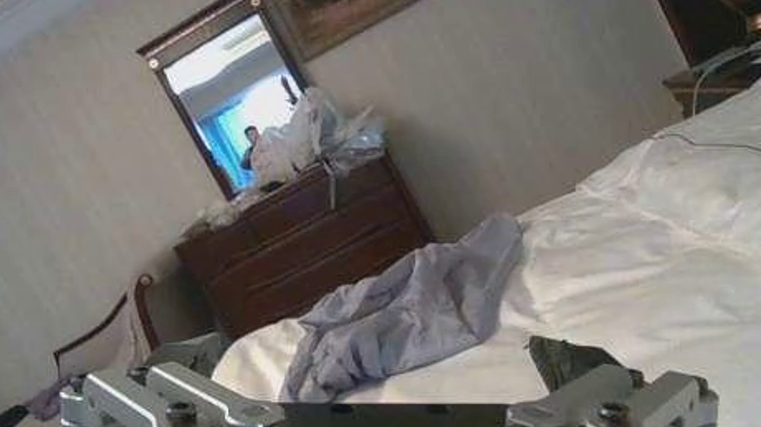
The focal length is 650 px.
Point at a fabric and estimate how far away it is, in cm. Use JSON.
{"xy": [411, 316], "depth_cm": 112.4}
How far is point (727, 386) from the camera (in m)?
0.63
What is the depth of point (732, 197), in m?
0.92
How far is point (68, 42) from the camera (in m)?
3.63
